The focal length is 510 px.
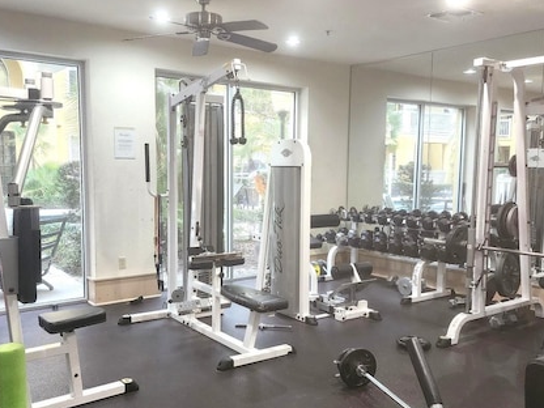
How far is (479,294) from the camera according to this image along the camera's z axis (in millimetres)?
4034

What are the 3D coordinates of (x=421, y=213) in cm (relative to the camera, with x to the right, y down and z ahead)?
(160, 11, 541)

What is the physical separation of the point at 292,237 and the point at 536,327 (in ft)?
7.43

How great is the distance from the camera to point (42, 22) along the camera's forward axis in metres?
4.52

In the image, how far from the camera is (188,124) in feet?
14.1

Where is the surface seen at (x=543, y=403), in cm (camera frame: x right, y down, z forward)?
(50, 37, 91)

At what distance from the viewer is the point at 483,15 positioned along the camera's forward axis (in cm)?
434

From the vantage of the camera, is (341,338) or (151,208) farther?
(151,208)

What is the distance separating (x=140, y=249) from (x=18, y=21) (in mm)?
2290

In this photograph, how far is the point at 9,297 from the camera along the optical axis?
2510 mm

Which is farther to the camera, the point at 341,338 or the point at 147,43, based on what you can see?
the point at 147,43

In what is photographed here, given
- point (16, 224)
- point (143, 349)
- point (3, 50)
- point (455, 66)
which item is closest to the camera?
point (16, 224)

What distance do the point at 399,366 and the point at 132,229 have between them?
2952 millimetres

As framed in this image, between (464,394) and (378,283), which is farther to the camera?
(378,283)

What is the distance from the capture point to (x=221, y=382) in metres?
3.10

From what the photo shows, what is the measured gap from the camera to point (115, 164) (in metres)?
4.96

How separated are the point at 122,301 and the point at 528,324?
150 inches

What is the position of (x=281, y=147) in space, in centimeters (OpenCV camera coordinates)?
(8, -48, 435)

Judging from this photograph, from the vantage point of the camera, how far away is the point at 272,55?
19.6 ft

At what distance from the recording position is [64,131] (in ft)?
16.0

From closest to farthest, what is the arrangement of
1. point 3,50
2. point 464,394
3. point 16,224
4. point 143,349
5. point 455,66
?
point 16,224, point 464,394, point 143,349, point 3,50, point 455,66

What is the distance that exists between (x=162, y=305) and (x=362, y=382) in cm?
246

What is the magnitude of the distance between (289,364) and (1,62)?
3.60 meters
